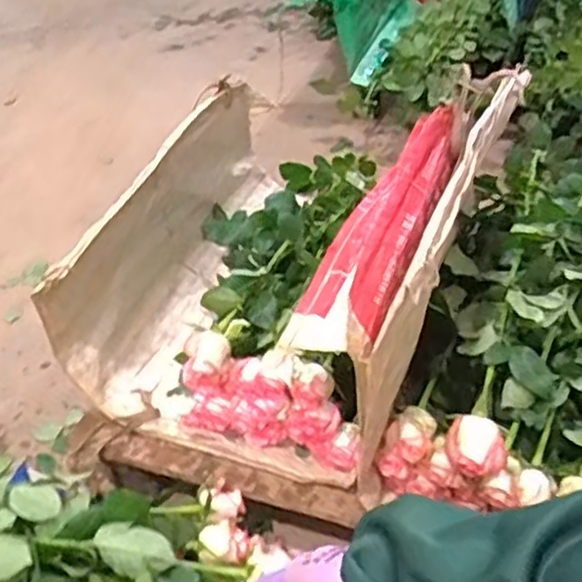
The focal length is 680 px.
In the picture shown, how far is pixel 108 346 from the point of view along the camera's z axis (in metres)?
0.902

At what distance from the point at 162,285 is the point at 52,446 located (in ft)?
0.933

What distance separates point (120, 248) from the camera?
0.883 meters

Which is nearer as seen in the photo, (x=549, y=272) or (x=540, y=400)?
(x=540, y=400)

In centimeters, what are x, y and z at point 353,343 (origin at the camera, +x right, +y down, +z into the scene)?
(5.7, 4.8, 62.6)

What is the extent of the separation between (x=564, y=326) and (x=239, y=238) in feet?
1.518

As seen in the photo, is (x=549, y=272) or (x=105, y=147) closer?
(x=549, y=272)

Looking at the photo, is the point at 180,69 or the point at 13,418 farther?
the point at 180,69

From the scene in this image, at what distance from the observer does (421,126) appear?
86.8 centimetres

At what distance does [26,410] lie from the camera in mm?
1059

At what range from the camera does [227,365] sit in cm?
79.6

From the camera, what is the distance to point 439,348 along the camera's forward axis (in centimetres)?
83.7

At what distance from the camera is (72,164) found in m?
1.730

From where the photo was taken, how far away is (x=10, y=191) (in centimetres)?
166.8

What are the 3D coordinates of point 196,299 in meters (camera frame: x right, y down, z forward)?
(-0.144, 0.013, 1.043)

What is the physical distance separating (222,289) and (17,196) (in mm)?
1064

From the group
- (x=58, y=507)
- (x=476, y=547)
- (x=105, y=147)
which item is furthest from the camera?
(x=105, y=147)

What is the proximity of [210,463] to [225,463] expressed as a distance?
2.2 centimetres

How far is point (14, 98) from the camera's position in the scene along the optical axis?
2037 mm

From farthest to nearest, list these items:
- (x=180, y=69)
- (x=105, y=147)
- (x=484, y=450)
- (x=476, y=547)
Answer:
(x=180, y=69) > (x=105, y=147) > (x=484, y=450) > (x=476, y=547)

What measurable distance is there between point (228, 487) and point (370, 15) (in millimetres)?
1392

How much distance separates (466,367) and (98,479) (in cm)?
51.1

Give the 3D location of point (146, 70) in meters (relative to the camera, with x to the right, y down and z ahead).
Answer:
(-0.465, -0.706, 2.208)
